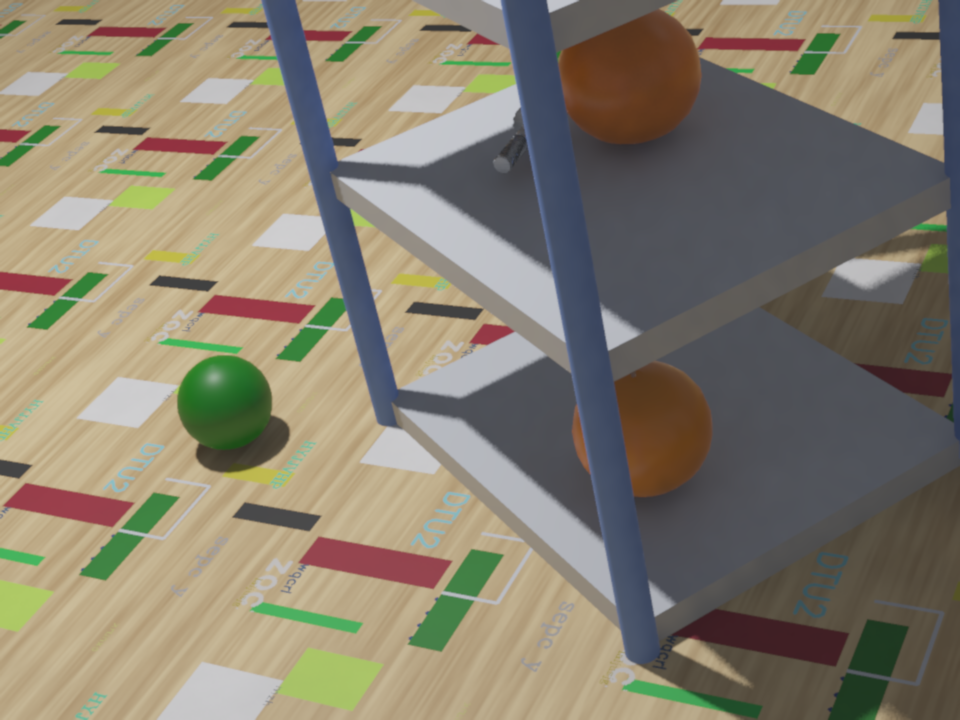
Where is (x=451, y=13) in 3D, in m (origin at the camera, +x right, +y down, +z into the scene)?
(-0.012, -0.141, 0.677)

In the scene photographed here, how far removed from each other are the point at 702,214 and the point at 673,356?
19.2 centimetres

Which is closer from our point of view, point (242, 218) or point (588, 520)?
point (588, 520)

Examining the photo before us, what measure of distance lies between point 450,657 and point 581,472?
5.25 inches

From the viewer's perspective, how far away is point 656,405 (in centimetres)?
82.9

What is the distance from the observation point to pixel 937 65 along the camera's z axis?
1.247 m

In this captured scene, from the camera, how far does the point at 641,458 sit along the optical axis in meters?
0.829

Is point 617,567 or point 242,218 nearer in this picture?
point 617,567

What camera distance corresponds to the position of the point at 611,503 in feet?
2.422

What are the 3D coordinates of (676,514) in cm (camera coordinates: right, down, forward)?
(10.0, 7.9, 85.2)

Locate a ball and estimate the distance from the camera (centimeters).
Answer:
(224, 402), 96.8 centimeters

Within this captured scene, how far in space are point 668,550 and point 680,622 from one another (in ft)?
0.135

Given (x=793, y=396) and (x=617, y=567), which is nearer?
(x=617, y=567)

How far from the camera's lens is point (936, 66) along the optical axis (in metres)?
1.246

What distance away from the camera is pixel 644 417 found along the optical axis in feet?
2.715

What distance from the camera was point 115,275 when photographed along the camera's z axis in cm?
121.6

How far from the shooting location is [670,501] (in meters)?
0.861

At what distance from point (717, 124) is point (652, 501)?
0.198 m
